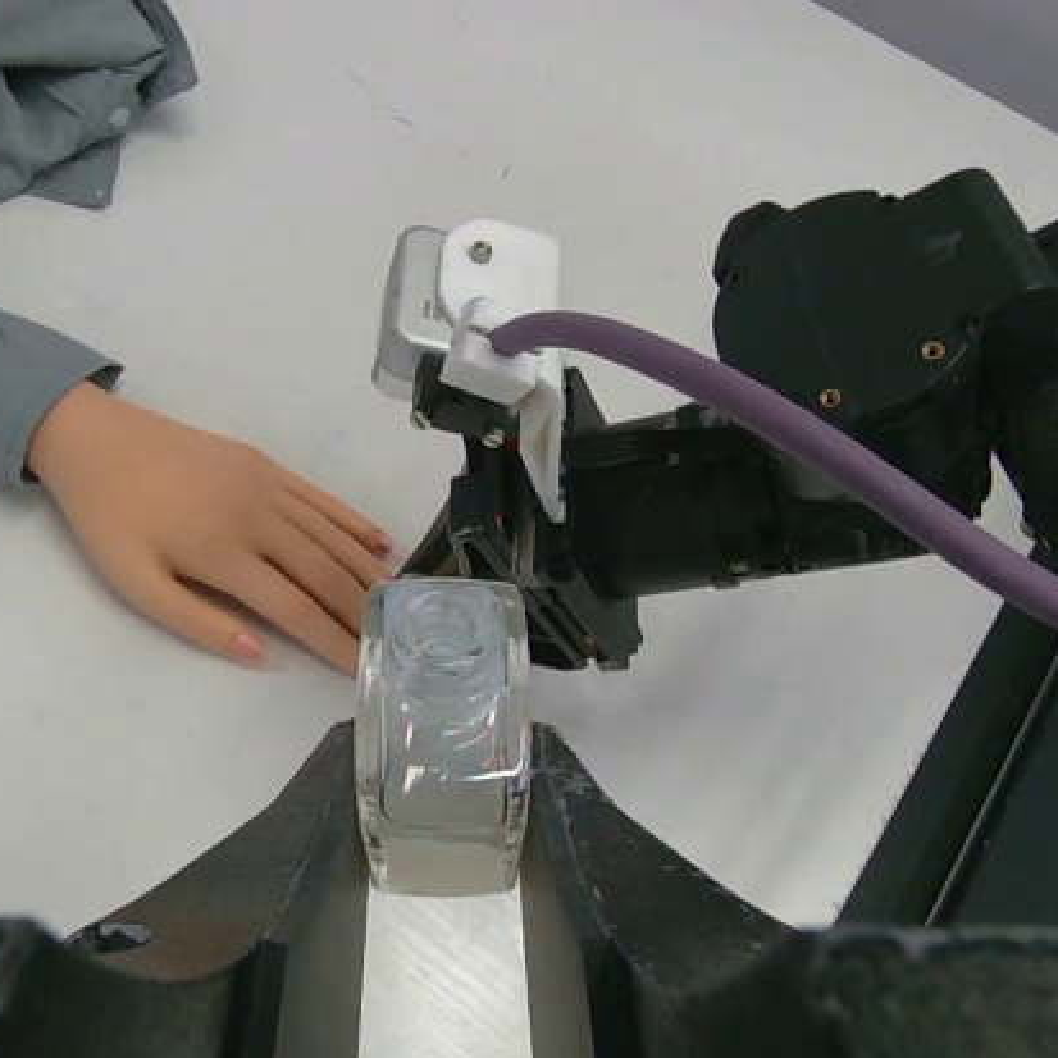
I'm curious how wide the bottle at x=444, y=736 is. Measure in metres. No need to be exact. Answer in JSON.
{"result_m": 0.02}
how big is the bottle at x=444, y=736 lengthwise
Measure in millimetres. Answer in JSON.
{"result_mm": 43}
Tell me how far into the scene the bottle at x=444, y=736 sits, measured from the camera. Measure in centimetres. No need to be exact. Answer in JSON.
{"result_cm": 12}
